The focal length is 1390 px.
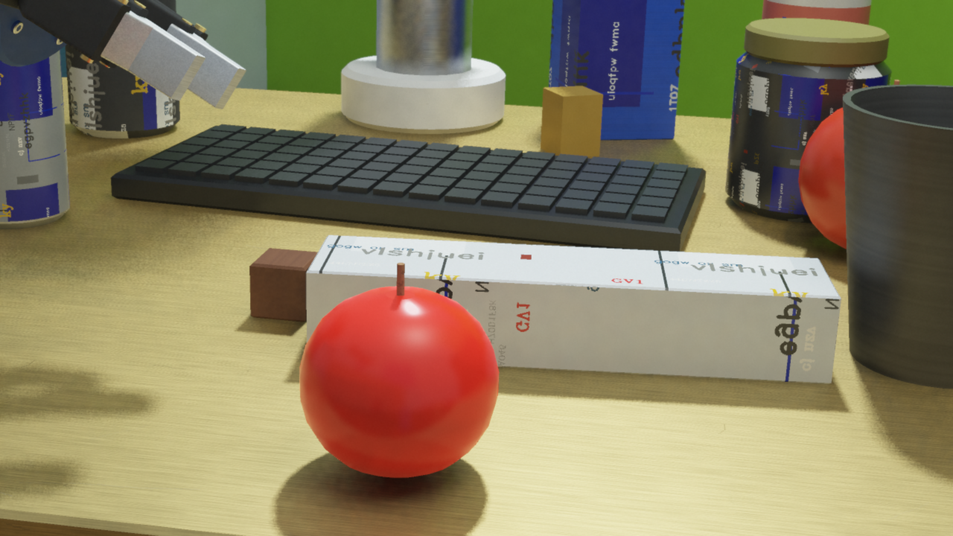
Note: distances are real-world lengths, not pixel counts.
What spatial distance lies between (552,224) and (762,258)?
149 mm

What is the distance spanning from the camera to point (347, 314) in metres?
0.425

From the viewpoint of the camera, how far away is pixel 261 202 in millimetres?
717

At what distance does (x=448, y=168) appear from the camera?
757 millimetres

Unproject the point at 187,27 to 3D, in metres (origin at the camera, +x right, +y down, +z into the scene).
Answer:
(-0.110, -0.091, 0.527)

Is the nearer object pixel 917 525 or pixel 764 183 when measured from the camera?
pixel 917 525

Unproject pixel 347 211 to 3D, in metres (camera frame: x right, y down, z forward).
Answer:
(-0.066, -0.029, 0.706)

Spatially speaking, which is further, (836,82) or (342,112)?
(342,112)

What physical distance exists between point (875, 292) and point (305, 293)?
0.736 feet

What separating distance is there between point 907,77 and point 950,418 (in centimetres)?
289.2

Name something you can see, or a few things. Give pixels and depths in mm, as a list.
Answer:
- jar (792, 103): 713 mm
- keyboard (424, 187): 715 mm

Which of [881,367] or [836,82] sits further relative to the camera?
[836,82]

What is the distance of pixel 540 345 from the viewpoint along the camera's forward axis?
52.6cm

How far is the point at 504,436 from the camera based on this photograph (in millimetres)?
472

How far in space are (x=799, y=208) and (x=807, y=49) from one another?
83mm

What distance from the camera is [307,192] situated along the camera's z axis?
71.0 cm

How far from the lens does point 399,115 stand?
0.903 meters

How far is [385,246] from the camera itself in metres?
0.556
